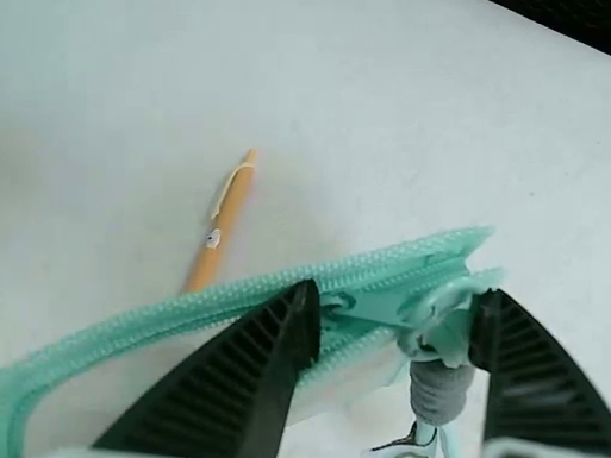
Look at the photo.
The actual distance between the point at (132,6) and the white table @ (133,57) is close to 4 cm.
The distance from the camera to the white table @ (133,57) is 35 cm.
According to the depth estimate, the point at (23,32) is 36 cm from the camera.
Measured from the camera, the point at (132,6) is 36 cm away.
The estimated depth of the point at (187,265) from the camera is 31 cm.
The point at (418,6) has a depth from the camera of 36 cm.
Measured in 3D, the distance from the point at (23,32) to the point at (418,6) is 26 cm.
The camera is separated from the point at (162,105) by 34 cm.
